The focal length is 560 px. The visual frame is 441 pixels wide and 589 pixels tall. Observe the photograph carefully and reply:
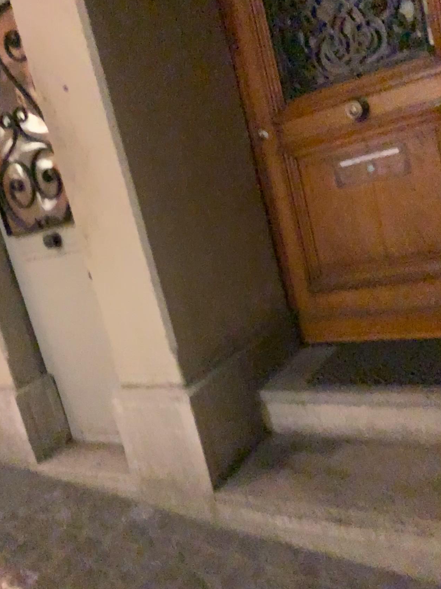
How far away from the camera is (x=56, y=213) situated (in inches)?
82.2

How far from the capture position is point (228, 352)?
202 cm

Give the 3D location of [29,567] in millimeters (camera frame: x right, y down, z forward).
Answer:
(-625, 892, 1838)

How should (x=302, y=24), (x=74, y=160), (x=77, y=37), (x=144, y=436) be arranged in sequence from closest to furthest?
(x=77, y=37), (x=74, y=160), (x=144, y=436), (x=302, y=24)

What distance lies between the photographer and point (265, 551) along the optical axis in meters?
1.73

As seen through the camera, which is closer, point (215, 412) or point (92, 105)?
point (92, 105)

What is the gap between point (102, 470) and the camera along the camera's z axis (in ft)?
7.35

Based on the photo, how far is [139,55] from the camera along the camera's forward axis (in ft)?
5.77

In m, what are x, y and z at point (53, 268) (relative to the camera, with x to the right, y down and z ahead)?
(-0.66, -0.10, 2.21)

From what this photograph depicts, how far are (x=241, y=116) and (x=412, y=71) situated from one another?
667 millimetres

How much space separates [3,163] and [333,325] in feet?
4.86

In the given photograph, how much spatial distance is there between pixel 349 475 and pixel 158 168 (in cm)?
114

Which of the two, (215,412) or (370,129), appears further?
(370,129)

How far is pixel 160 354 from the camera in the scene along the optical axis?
1.81 m

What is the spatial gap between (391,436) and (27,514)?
1.38m

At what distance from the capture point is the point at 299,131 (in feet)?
7.22

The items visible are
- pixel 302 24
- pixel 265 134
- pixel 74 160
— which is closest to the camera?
pixel 74 160

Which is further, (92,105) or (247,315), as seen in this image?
(247,315)

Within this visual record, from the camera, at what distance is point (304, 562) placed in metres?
1.65

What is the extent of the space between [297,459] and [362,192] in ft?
3.31

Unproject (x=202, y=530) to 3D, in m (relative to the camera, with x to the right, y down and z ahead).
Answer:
(-0.06, 0.78, 1.87)

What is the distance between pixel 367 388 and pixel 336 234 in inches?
25.3

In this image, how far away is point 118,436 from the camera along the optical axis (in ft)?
7.05
